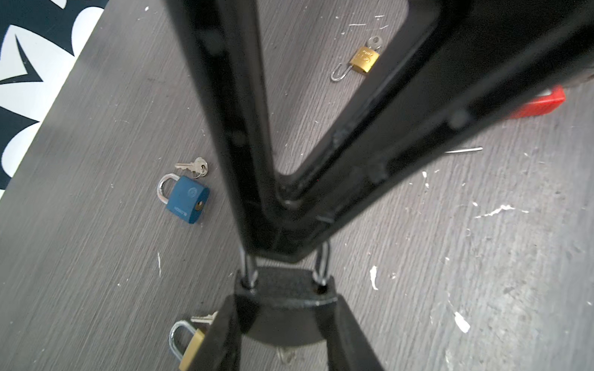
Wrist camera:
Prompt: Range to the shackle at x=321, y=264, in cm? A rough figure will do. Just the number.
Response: 9

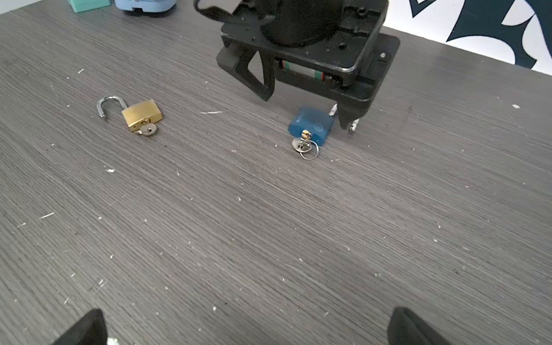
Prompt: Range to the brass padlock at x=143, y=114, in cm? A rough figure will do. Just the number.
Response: 29

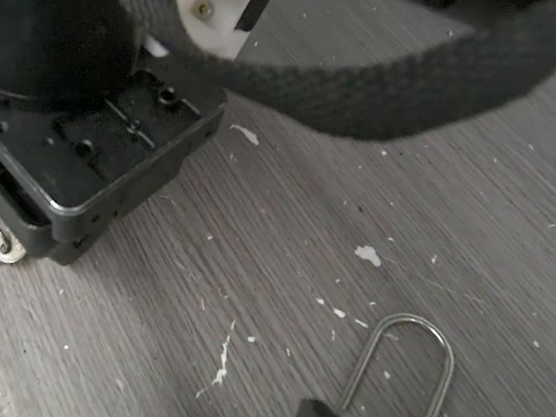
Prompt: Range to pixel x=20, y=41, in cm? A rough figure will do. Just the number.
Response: 9

